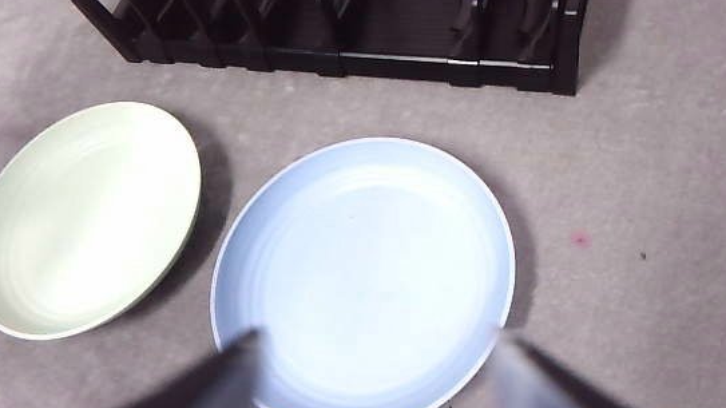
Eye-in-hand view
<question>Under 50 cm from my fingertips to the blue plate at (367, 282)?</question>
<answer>yes</answer>
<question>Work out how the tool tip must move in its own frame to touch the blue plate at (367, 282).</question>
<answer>left by 1.4 cm, down by 11.0 cm and forward by 24.7 cm</answer>
